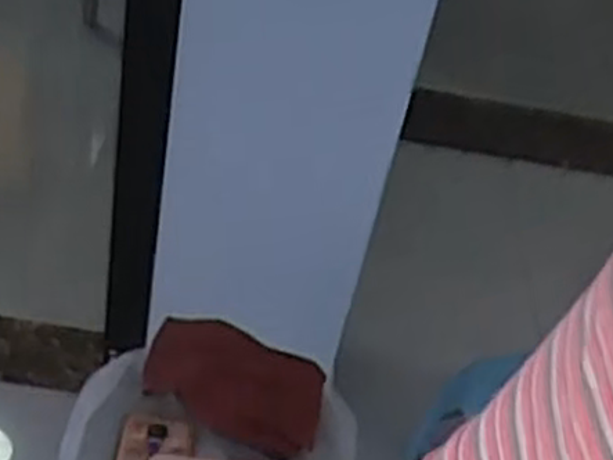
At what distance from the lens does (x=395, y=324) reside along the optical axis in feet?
7.026

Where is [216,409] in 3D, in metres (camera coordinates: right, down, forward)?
(-0.099, 0.198, 1.137)

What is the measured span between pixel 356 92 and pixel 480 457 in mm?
1107

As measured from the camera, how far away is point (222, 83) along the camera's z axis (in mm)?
1271

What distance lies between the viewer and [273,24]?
119.1 cm

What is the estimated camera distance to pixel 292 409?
1151 millimetres

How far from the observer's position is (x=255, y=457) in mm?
1079

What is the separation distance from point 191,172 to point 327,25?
0.304 meters

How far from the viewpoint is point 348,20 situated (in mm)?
1260

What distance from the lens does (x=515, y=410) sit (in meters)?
0.297

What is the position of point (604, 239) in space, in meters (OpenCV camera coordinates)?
(0.683, 0.022, 2.420)

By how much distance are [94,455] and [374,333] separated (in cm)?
116.3

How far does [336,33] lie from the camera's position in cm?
125.5

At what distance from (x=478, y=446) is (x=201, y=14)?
921mm

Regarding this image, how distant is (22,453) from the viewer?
1584 millimetres

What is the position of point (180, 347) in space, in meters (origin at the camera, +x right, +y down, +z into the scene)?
(-0.138, 0.128, 1.127)
